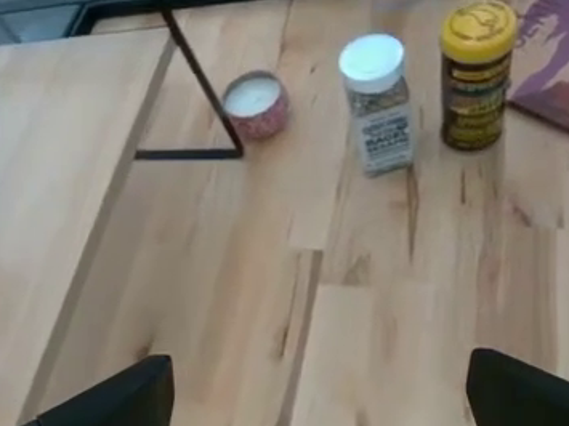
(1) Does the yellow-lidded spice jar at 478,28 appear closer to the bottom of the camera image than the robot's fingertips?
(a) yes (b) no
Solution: b
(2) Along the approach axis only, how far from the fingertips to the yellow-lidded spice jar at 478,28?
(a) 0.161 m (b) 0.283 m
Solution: b
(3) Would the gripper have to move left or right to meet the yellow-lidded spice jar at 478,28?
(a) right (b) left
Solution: a
